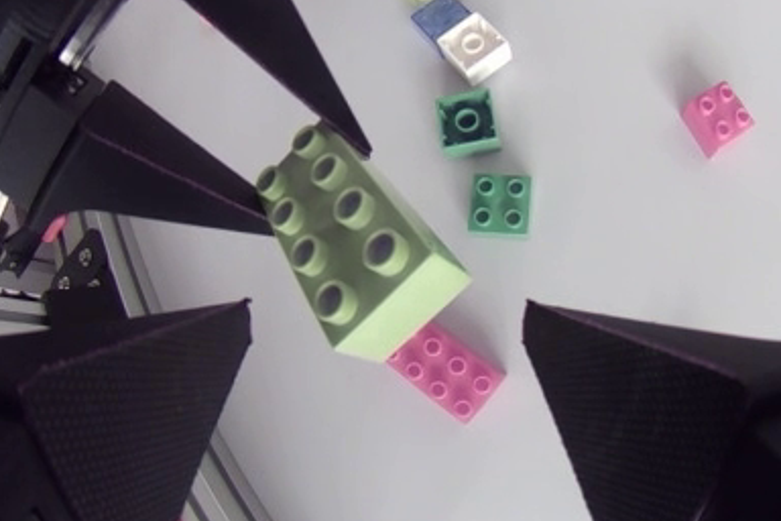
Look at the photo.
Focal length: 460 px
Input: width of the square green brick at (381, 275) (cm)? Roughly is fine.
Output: 3 cm
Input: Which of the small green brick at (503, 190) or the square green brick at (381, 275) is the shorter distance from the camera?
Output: The square green brick
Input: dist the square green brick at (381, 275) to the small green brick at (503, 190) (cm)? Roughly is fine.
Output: 15 cm
